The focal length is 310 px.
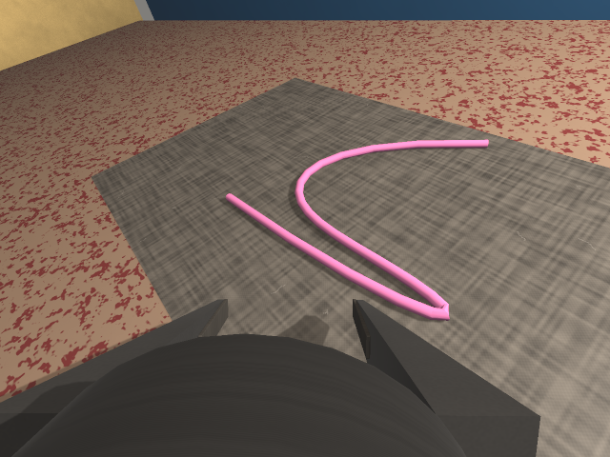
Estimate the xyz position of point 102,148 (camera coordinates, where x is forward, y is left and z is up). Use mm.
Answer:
(377, 246, 98)

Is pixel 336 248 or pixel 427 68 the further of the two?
pixel 427 68

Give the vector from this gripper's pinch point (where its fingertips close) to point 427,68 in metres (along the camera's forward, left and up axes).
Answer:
(0.226, -0.158, 0.237)

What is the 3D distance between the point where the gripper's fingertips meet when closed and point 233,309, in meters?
0.05

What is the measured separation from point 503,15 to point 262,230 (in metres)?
0.56

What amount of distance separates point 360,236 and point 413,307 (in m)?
0.06

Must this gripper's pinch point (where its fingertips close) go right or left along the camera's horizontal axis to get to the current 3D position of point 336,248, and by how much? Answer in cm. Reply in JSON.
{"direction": "right", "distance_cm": 2.8}

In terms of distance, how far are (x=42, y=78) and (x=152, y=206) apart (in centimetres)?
67.4

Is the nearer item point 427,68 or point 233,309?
point 233,309

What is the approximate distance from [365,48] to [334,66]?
7.3cm

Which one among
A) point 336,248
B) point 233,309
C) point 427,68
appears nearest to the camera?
point 233,309

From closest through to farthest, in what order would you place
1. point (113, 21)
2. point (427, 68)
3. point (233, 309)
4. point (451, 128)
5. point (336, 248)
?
point (233, 309) < point (336, 248) < point (451, 128) < point (427, 68) < point (113, 21)

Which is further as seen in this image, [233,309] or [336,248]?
[336,248]

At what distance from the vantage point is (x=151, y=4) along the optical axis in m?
1.03

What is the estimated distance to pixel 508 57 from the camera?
36.3cm

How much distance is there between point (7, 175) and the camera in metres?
0.37

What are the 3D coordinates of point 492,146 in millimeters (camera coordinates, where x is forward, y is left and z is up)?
(253, -153, 67)

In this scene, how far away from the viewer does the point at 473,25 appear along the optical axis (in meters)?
0.46

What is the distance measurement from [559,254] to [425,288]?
8.1cm

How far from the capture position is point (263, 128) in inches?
13.47

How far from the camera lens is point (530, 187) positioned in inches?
8.44

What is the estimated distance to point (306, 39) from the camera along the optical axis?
0.55 m

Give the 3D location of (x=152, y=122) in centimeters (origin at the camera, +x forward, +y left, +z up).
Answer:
(40.6, 19.9, 13.9)

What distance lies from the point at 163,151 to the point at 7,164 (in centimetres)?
22.4

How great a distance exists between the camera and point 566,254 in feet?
0.57

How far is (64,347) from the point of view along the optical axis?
18.7 centimetres
